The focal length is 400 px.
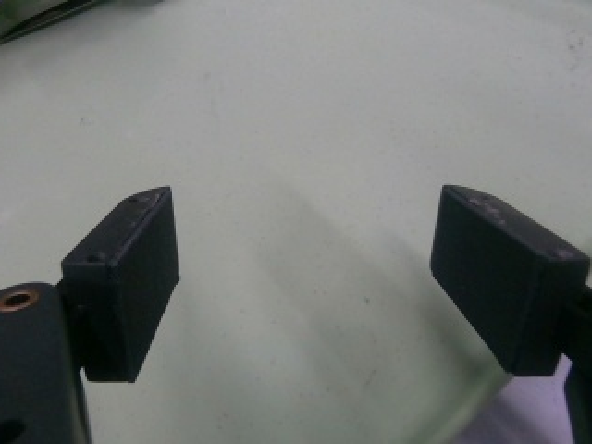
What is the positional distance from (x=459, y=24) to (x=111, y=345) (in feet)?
0.554

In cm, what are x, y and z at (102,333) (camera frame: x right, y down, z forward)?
(-3.4, 2.0, 6.9)

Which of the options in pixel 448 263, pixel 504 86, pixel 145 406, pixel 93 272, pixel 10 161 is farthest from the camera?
pixel 10 161

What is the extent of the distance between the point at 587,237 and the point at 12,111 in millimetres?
281

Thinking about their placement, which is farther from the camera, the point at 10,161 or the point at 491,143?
the point at 10,161

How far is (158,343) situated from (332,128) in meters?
0.101

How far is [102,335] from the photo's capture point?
69 millimetres

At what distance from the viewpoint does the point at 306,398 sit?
0.112 metres

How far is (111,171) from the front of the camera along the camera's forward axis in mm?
180

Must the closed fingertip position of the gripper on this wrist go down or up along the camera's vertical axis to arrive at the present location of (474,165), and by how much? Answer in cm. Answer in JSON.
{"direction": "up", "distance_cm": 2.5}

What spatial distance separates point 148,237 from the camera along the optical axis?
3.20 inches

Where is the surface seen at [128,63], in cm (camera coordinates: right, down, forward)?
(-9.3, -8.7, 21.7)

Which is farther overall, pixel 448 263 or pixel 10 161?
pixel 10 161

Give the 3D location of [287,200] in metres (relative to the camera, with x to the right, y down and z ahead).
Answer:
(-0.003, -0.008, 0.146)

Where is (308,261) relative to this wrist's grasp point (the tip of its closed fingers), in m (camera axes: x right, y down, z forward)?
(0.000, 0.007, 0.020)

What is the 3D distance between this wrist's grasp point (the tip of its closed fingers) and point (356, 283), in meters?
0.023

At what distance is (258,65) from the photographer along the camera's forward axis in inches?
7.33

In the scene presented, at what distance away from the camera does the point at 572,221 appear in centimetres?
11.6

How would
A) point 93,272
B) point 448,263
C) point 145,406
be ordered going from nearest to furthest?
point 93,272, point 448,263, point 145,406

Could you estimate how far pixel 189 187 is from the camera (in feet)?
0.532

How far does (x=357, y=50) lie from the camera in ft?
0.565

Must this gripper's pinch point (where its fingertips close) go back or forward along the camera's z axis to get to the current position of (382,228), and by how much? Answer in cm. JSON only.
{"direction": "forward", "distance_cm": 1.9}

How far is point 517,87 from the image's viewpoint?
0.142 meters

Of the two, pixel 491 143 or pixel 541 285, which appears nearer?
pixel 541 285

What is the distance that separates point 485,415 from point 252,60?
6.56 inches

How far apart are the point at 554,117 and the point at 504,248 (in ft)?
0.271

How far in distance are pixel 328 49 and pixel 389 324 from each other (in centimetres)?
12.3
